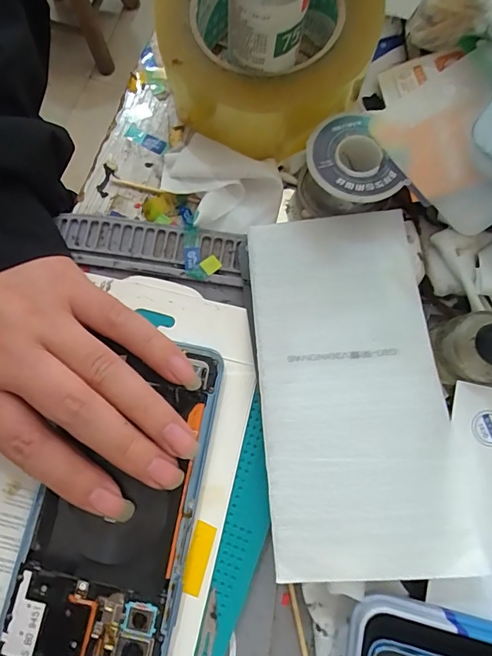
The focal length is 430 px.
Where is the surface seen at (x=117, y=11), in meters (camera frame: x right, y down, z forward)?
(-0.349, -0.861, 1.102)

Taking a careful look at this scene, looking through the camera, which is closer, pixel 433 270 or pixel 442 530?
pixel 442 530

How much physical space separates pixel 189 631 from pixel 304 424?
0.106 meters

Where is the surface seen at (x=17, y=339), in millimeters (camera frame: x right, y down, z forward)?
(-101, 5, 186)

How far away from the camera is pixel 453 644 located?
0.591 feet

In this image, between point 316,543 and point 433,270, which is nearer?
point 316,543

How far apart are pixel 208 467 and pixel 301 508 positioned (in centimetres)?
4.9

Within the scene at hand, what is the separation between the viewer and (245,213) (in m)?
0.246

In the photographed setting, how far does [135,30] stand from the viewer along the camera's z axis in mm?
1115

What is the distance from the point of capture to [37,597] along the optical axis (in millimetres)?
192

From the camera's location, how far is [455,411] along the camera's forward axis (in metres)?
0.203

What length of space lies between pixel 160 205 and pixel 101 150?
0.059 metres

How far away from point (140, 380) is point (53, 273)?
0.219 feet

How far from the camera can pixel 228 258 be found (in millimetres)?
240

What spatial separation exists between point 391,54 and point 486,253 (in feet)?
0.481

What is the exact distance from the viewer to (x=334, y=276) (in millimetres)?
225

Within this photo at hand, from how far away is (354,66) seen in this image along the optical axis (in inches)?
8.58

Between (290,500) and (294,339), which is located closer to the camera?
(290,500)

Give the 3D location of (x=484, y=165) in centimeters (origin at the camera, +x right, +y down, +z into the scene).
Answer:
(10.6, -7.3, 19.4)

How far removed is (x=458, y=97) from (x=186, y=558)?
0.246 m

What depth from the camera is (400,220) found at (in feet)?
0.763
